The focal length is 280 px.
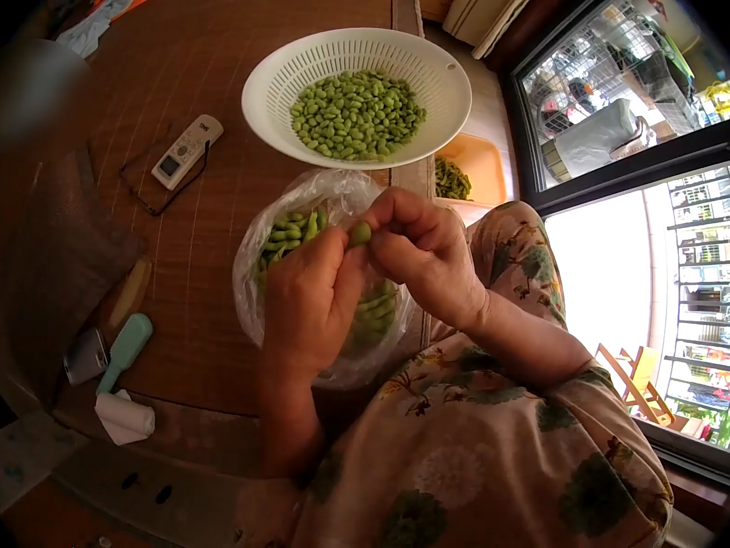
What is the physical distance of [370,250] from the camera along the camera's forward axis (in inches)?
7.97

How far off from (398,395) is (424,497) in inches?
5.61

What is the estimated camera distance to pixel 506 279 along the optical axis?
18.67 inches

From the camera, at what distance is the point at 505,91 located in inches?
39.84

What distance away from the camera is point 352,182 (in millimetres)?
317

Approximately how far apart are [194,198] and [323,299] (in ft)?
0.95

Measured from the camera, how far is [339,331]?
0.20 m

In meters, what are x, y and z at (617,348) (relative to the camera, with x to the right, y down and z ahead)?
(1.682, 0.454, 1.231)

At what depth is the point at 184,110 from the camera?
0.34 m

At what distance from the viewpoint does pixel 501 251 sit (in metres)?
0.48

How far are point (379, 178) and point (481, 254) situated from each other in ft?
0.99

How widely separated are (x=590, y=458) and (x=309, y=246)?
27.5cm

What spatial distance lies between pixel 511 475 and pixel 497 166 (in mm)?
814

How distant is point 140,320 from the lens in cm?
29.3

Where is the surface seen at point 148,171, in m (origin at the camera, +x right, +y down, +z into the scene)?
(-0.347, -0.172, 0.329)

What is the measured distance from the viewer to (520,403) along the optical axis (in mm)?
208

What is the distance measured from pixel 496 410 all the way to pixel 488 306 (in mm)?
95

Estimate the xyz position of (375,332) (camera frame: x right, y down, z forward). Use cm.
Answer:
(1.3, 7.2, 33.8)
